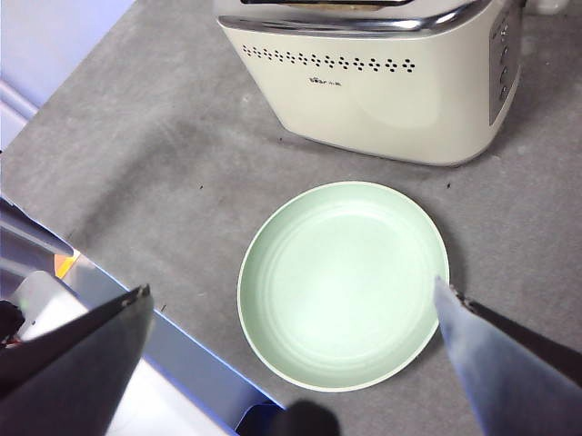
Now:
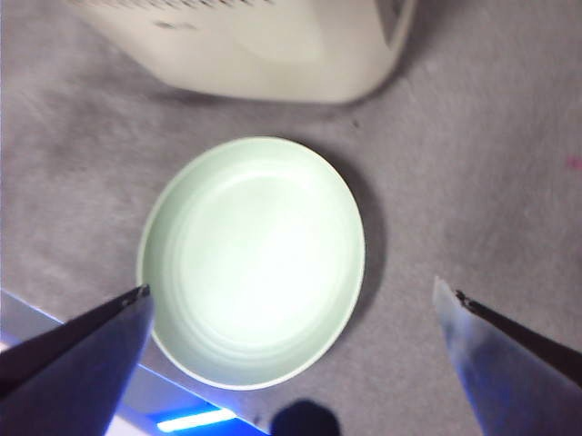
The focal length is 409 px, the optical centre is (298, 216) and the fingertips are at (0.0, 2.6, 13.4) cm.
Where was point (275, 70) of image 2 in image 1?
[392, 129]
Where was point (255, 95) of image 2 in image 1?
[363, 149]
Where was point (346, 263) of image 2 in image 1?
[427, 300]
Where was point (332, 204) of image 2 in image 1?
[420, 248]
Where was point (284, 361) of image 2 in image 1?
[356, 376]
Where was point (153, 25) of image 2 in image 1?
[303, 79]
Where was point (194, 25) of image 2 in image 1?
[339, 83]
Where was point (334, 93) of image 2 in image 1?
[436, 155]
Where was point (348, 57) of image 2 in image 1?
[458, 128]
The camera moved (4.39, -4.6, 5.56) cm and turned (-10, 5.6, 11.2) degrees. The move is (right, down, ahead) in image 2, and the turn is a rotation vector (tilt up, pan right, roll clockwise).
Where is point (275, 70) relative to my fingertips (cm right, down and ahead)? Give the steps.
In image 1: (392, 129)
Lens distortion: small
Corrected for the turn = (392, 129) rotated by (10, -5.6, -11.2) degrees = (329, 39)
Parallax in x = 329 - 275 = 54 px
Pixels from centre = 329 - 298 = 31 px
Depth = (focal length * move right - pixels from centre * move ahead) / parallax = (409 * 4.39 - 31 * 5.56) / 54 = (1795.51 - 172.36) / 54 = 1623.15 / 54 = 30.1 cm
Right of the camera = (x - centre x) * depth / focal length = (275 - 298) * 30.1 / 409 = -1.7 cm
Down from the camera = (y - centre y) * depth / focal length = (70 - 216) * 30.1 / 409 = -10.7 cm
Offset = (right, down, depth) - fingertips = (-1.7, -10.7, 30.1) - (0.0, 2.6, 13.4) = (-1.7, -13.3, 16.7) cm
Between the fingers? no
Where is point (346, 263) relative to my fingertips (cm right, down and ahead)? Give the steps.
In image 1: (427, 300)
Lens distortion: small
Corrected for the turn = (427, 300) rotated by (10, -5.6, -11.2) degrees = (389, 205)
Parallax in y = 205 - 263 = -58 px
Pixels from centre = 205 - 216 = -11 px
Depth = (focal length * move down - pixels from centre * move ahead) / parallax = (409 * (-4.6) - (-11) * 5.56) / (-58) = (-1881.4 - (-61.16)) / (-58) = -1820.24 / (-58) = 31.4 cm
Right of the camera = (x - centre x) * depth / focal length = (346 - 298) * 31.4 / 409 = 3.7 cm
Down from the camera = (y - centre y) * depth / focal length = (263 - 216) * 31.4 / 409 = 3.6 cm
Offset = (right, down, depth) - fingertips = (3.7, 3.6, 31.4) - (0.0, 2.6, 13.4) = (3.7, 1.0, 18.0) cm
Between the fingers? no
